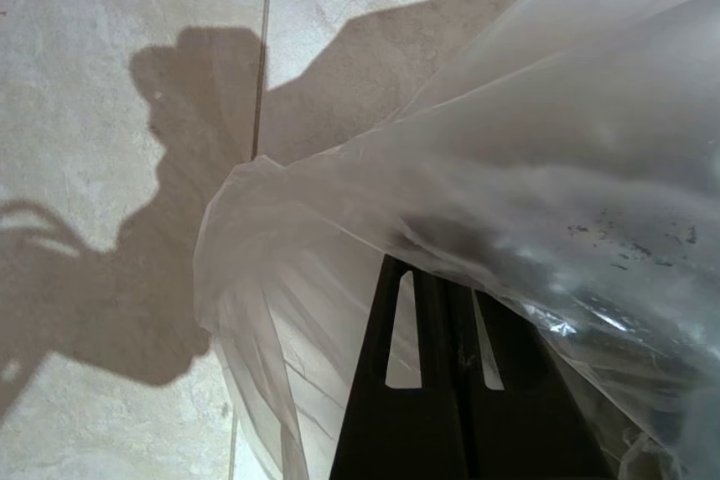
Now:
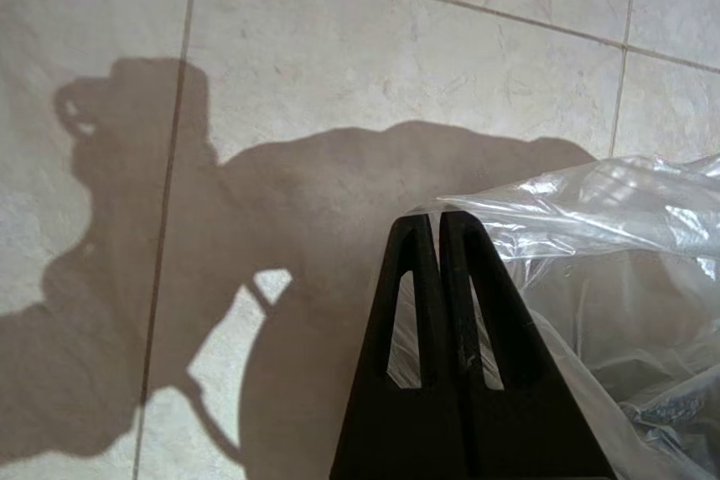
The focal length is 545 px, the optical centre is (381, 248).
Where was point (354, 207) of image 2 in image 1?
[446, 32]
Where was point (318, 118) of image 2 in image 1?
out of view
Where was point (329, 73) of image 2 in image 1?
out of view
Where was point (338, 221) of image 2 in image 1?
[430, 46]
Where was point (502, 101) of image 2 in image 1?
out of view
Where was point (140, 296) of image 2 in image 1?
[243, 120]
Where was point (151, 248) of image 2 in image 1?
[251, 73]
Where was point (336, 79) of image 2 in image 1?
out of view
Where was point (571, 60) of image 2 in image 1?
out of view
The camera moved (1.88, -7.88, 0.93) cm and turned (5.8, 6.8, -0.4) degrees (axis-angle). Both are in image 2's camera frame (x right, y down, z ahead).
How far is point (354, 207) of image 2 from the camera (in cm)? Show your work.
In image 1: (446, 32)
Lens distortion: small
Corrected for the turn = (446, 32) rotated by (-5.8, -6.8, 0.4) degrees = (381, 95)
Parallax in y = 95 − 207 = -112 px
Pixels from centre = 95 − 248 = -153 px
Depth = (focal length × move down − pixels from centre × move ahead) / parallax = (545 × (-7.88) − (-153) × 0.93) / (-112) = (-4294.6 − (-142.29)) / (-112) = -4152.31 / (-112) = 37.1 cm
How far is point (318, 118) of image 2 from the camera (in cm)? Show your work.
In image 1: out of view, so can't triangulate
Depth by eye ≈ 35.6 cm
